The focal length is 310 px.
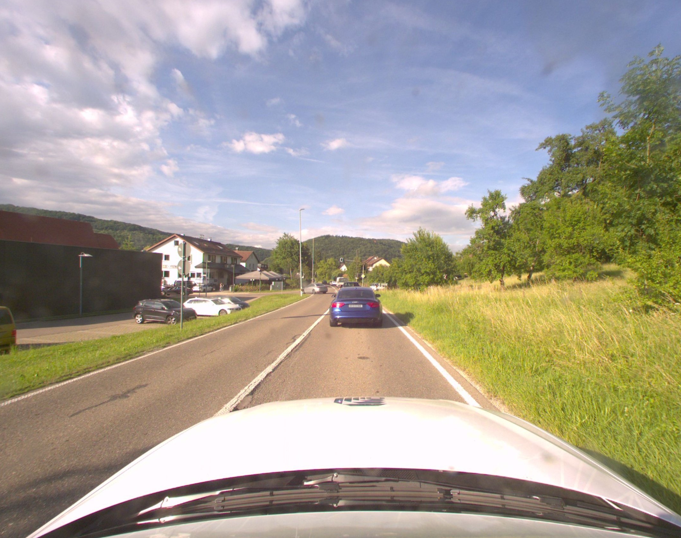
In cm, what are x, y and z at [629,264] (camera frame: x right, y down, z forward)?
(661, -9, 674)

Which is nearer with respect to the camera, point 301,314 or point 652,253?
point 652,253

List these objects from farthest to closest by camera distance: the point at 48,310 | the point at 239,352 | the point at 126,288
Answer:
1. the point at 126,288
2. the point at 48,310
3. the point at 239,352

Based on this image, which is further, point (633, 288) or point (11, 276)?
point (11, 276)

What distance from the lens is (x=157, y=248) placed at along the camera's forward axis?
59071mm

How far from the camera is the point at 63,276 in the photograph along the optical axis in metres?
26.2

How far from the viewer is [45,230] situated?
67140mm

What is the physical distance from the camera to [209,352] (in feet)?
22.5

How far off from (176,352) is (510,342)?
753 cm

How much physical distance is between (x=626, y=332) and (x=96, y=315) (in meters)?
32.0

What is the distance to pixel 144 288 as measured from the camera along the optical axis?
33.2 meters

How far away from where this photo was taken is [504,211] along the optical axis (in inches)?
904

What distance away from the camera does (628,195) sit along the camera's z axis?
811 centimetres

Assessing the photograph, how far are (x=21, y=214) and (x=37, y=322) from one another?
204 ft

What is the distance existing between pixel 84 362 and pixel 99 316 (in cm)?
2389

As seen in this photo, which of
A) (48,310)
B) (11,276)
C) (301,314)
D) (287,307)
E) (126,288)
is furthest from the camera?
(126,288)

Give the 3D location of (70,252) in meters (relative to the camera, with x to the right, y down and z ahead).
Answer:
(-21.99, -1.29, 26.61)

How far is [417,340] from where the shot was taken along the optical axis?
7708mm

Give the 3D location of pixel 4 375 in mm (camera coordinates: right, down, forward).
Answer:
(-6685, 2123, 6491)

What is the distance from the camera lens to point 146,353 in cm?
712

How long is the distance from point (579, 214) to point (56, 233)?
89208 mm

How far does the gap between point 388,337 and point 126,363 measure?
19.7 feet

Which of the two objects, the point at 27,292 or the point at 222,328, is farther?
the point at 27,292
